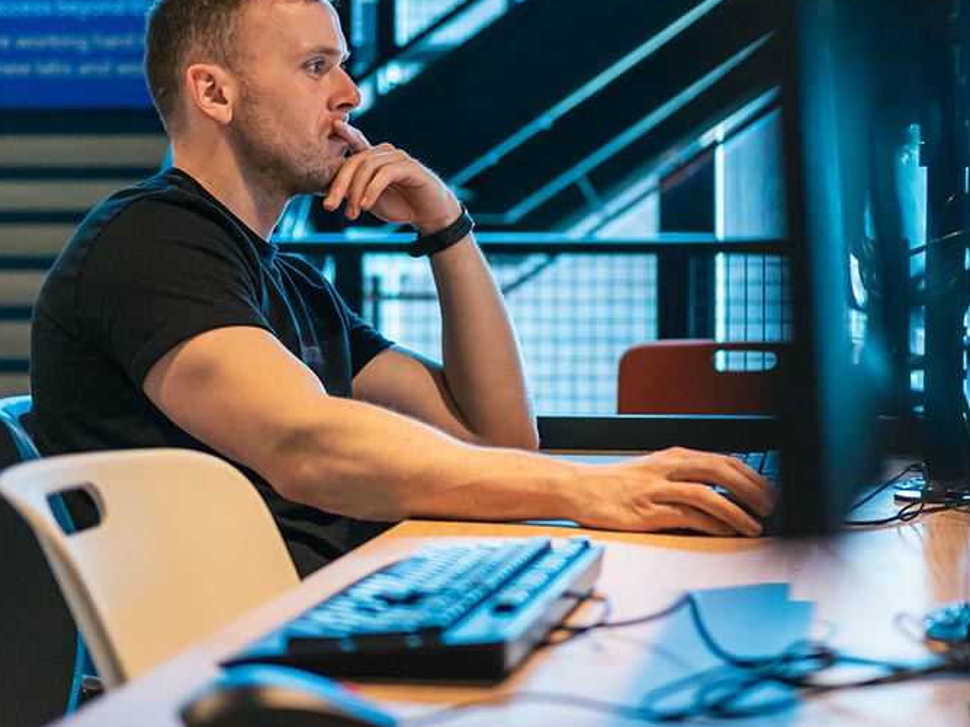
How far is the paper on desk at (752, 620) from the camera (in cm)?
101.2
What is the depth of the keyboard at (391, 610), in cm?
89.6
